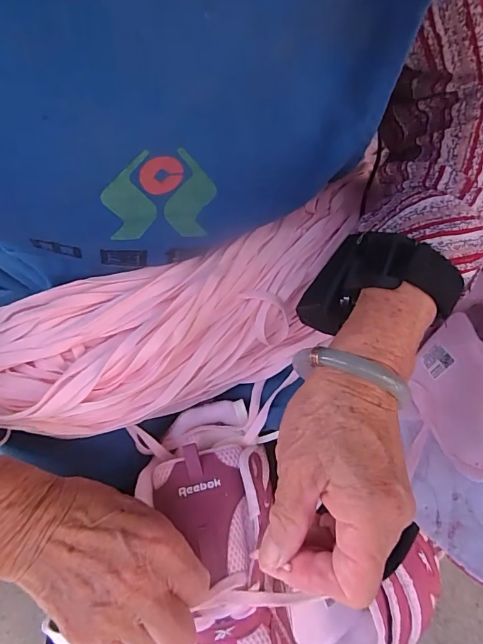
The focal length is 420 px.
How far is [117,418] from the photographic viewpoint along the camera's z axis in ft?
1.05

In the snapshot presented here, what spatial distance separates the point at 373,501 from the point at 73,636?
180 millimetres

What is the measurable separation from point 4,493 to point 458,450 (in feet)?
0.94

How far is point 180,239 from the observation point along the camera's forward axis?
280 millimetres

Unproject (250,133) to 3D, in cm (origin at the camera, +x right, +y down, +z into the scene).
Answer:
(0.6, -10.4, 22.9)

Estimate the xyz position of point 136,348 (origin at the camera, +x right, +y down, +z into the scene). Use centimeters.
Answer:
(-6.7, 1.6, 28.4)

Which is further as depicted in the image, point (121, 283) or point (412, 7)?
point (121, 283)

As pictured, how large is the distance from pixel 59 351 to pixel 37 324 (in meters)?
0.02

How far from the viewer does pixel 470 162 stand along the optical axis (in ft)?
0.73

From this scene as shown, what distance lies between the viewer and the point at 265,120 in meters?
0.22

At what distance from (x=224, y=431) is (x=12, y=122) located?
10.16 inches

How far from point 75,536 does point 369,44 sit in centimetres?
29.1

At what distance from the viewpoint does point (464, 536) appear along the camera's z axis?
25.7 cm

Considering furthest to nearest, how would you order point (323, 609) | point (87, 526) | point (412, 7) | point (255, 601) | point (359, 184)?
point (323, 609), point (359, 184), point (255, 601), point (87, 526), point (412, 7)

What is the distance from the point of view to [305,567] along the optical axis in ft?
0.68

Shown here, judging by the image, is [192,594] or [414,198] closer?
[414,198]

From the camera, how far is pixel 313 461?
20.2cm

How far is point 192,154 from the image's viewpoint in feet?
0.78

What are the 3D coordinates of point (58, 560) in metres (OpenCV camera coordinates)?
(-0.097, 0.128, 0.241)

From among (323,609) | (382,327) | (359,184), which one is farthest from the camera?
(323,609)

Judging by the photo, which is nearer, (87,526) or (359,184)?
(87,526)

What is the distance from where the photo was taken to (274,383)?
1.127 ft

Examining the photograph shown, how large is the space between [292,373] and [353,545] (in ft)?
0.51
